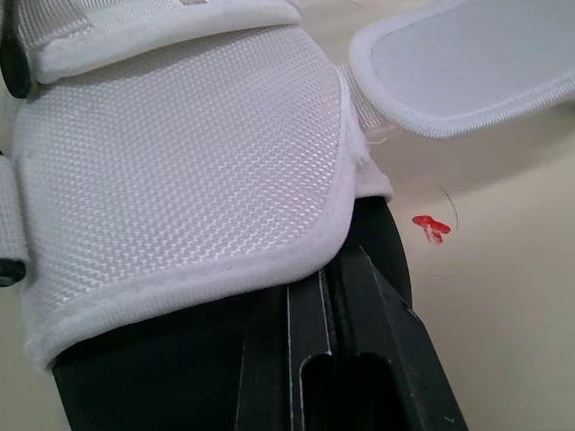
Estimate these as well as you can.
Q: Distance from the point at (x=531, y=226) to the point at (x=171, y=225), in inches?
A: 4.3 inches
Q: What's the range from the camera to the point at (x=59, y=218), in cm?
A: 7.6 centimetres
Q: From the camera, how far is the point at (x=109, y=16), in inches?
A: 3.6 inches
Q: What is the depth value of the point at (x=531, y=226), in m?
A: 0.123 metres
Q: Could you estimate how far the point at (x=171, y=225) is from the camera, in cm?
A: 7.2 centimetres
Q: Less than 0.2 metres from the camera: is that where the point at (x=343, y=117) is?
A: Yep
